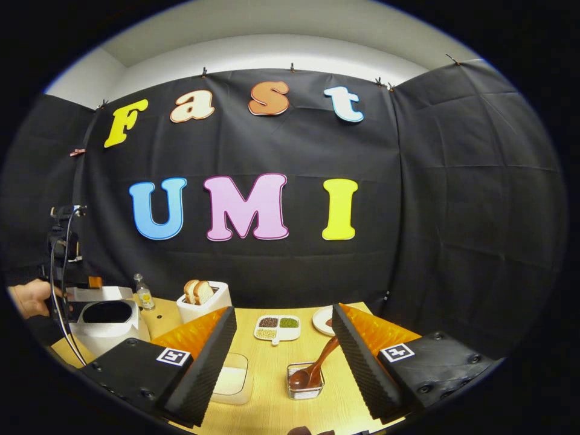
Prompt: what is distance of the surface at (173, 250) to the camera
In cm, please. Round it.
Response: around 80 centimeters

Prompt: what is distance of the surface at (331, 90) to the camera
In cm, please. Round it.
Response: around 82 centimeters

Prompt: what is distance of the surface at (161, 271) to the camera
In cm, please. Round it.
Response: around 79 centimeters

Prompt: what is distance of the surface at (325, 313) to the camera
In cm, please. Round it.
Response: around 66 centimeters

Prompt: what is distance of the surface at (203, 252) to the camera
In cm, please. Round it.
Response: around 82 centimeters

